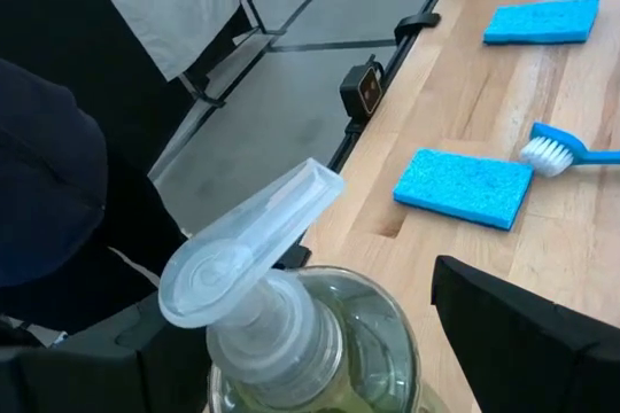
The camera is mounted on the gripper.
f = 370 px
(1) Q: in the gripper's own frame, how should the end effector translate to align with the bottle at (312, 344) in centimetres?
Solution: 0.5 cm left; 0.4 cm down
(2) Checking alignment with the brush handle at (603, 156): does the arm go left or right?
1) left
2) right
Solution: 2
(3) what depth is the bottle at (312, 344) at
1) 4.9 cm
2) 14.6 cm
3) 8.5 cm
4) 2.9 cm
Solution: 3
(4) Identify whether the blue sponge at (470, 188) is left or right of the gripper in the image.
1) left
2) right
Solution: 2
